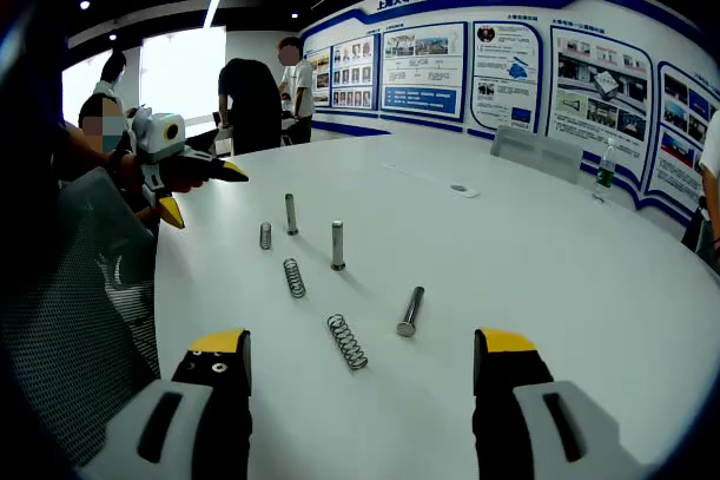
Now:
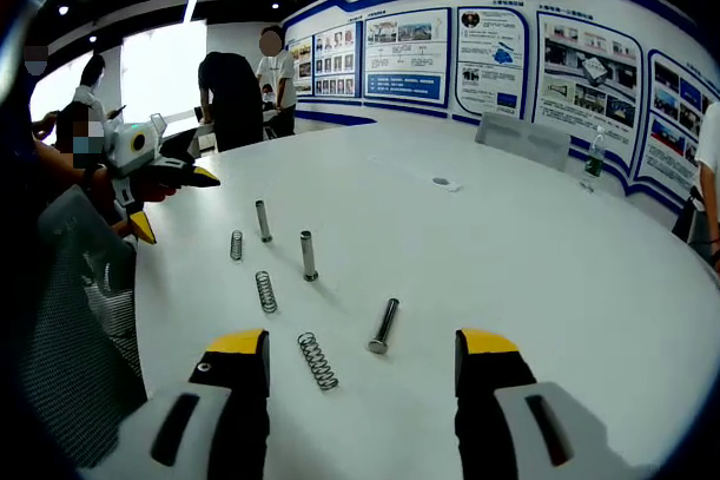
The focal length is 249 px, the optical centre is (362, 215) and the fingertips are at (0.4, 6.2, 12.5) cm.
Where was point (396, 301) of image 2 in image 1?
[422, 290]
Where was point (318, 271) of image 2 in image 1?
[345, 262]
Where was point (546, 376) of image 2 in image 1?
[561, 375]
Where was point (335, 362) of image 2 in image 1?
[364, 344]
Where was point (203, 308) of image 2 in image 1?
[229, 292]
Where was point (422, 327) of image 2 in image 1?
[444, 319]
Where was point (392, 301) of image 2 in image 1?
[419, 289]
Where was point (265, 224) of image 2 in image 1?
[293, 217]
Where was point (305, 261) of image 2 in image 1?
[334, 252]
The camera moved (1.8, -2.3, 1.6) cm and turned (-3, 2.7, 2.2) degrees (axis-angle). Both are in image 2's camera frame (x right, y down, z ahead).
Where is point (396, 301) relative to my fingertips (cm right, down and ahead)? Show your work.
In image 1: (422, 290)
Lens distortion: small
Corrected for the turn = (422, 290) rotated by (3, -2.7, -2.2) degrees = (411, 273)
Shift in y = 273 − 301 = -28 px
Pixels from centre = 273 − 215 = 58 px
Depth = (focal length × move down − pixels from centre × move ahead) / shift = (249 × (-2.3) − 58 × 1.6) / (-28) = (-572.7 − 92.8) / (-28) = -665.5 / (-28) = 23.8 cm
Right of the camera ≈ 3.4 cm
Down from the camera ≈ 8.7 cm
Offset = (right, down, depth) − fingertips = (3.4, 8.7, 23.8) − (0.4, 6.2, 12.5) = (3.0, 2.5, 11.3) cm
Would the fingertips close on that exact spot? no
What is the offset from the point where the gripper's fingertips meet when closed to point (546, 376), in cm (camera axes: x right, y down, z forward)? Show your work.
In image 1: (561, 375)
Lens distortion: too large to triangulate
Depth by eye ≈ 14.3 cm
Right of the camera ≈ 16.7 cm
Down from the camera ≈ 14.7 cm
Offset = (right, down, depth) − fingertips = (16.7, 14.7, 14.3) − (0.4, 6.2, 12.5) = (16.3, 8.5, 1.8) cm
Would the fingertips close on that exact spot? no
